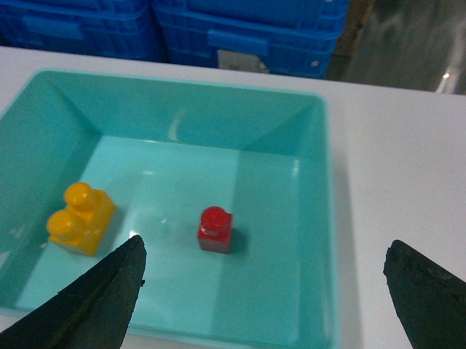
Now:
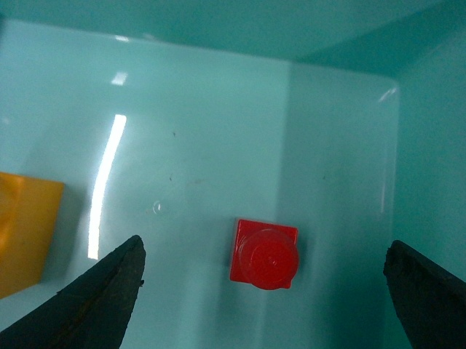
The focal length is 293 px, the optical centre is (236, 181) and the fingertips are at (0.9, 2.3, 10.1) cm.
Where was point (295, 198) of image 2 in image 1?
[241, 213]
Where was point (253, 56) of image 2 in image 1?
[220, 148]
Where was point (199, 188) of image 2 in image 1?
[187, 209]
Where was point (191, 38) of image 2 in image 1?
[190, 140]
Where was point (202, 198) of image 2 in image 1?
[189, 214]
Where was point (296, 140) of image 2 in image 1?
[241, 186]
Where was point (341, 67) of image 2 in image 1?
[265, 151]
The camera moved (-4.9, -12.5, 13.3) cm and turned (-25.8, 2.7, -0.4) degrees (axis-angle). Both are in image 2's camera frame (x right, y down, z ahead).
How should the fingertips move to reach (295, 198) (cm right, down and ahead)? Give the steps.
Same point in image 1: (241, 213)
Lens distortion: small
Without the rotation = (241, 213) rotated by (25.8, -2.7, 0.4) degrees = (227, 77)
Parallax in y = 77 − 198 = -121 px
Pixels from centre = 77 − 181 = -104 px
Depth = (focal length × move down − pixels from centre × move ahead) ÷ parallax = (293 × (-12.5) − (-104) × 13.3) ÷ (-121) = (-3662.5 − (-1383.2)) ÷ (-121) = -2279.3 ÷ (-121) = 18.8 cm
Right of the camera = (x − centre x) × depth ÷ focal length = (295 − 236) × 18.8 ÷ 293 = 3.8 cm
Down from the camera = (y − centre y) × depth ÷ focal length = (198 − 181) × 18.8 ÷ 293 = 1.1 cm
From the fingertips = (right, down, depth) − fingertips = (3.8, 1.1, 18.8) − (0.9, 2.3, 10.1) = (2.9, -1.2, 8.7) cm
Between the fingers? no
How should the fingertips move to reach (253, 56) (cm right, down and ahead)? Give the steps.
Same point in image 1: (220, 148)
Lens distortion: small
Without the rotation = (220, 148) rotated by (25.8, -2.7, 0.4) degrees = (203, -4)
Parallax in y = -4 − 56 = -60 px
Pixels from centre = -4 − 181 = -185 px
Depth = (focal length × move down − pixels from centre × move ahead) ÷ parallax = (293 × (-12.5) − (-185) × 13.3) ÷ (-60) = (-3662.5 − (-2460.5)) ÷ (-60) = -1202 ÷ (-60) = 20.0 cm
Right of the camera = (x − centre x) × depth ÷ focal length = (253 − 236) × 20.0 ÷ 293 = 1.2 cm
Down from the camera = (y − centre y) × depth ÷ focal length = (56 − 181) × 20.0 ÷ 293 = -8.5 cm
From the fingertips = (right, down, depth) − fingertips = (1.2, -8.5, 20.0) − (0.9, 2.3, 10.1) = (0.3, -10.8, 9.9) cm
Between the fingers? no
